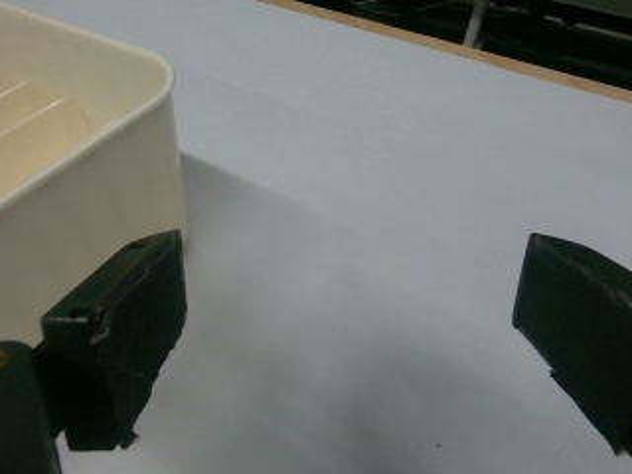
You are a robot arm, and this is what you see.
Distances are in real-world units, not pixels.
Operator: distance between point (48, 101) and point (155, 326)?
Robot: 16.8 centimeters or so.
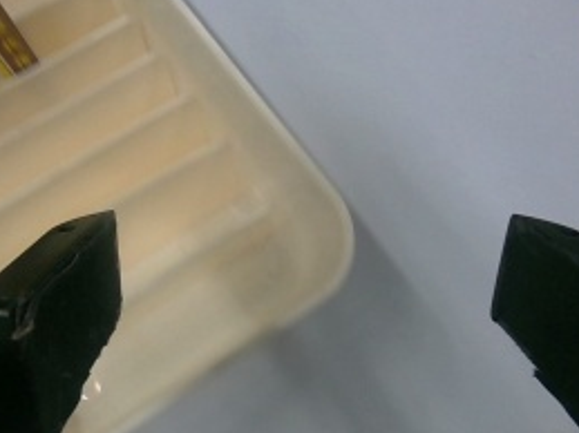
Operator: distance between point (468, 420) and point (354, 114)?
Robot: 16.3 centimeters or so.
